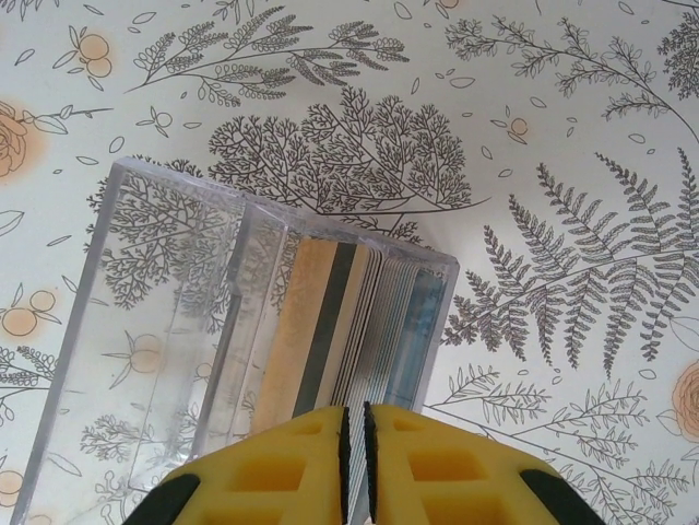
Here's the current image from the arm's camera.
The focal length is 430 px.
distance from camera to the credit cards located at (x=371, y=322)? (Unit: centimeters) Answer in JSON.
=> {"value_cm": 17.6}
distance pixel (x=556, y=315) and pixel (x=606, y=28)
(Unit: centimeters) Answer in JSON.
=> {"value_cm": 13.3}
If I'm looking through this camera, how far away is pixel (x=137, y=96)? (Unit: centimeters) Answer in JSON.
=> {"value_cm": 16.4}
